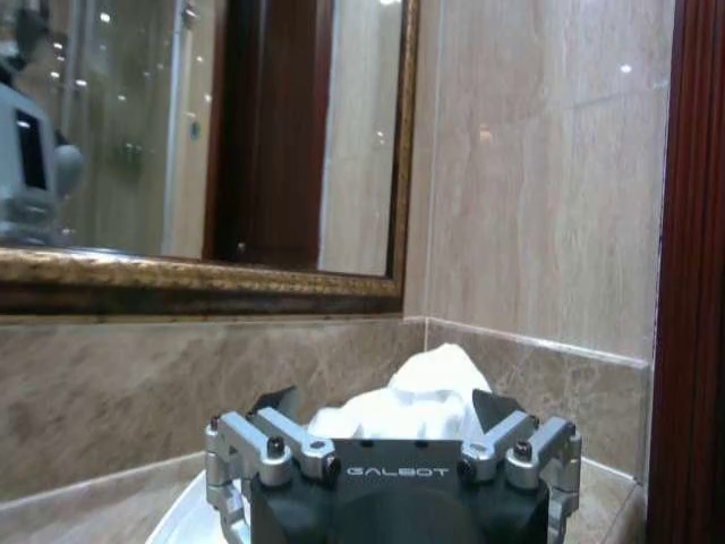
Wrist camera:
Operator: Out of the surface at (197, 68) and the surface at (578, 161), which one is the farther away?
Robot: The surface at (197, 68).
Operator: What's the camera depth reading for the towel in millimetres? If something is missing from the image, reply "unknown".
Robot: 456 mm.
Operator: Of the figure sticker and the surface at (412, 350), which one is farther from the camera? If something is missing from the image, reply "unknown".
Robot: unknown
